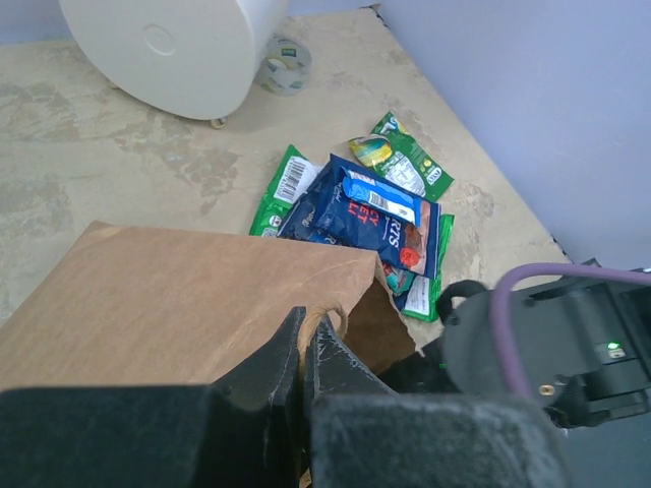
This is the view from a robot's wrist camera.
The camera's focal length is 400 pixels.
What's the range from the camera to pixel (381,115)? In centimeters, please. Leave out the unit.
74.0
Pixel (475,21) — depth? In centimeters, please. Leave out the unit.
76.2
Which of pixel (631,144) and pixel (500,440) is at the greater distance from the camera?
pixel (631,144)
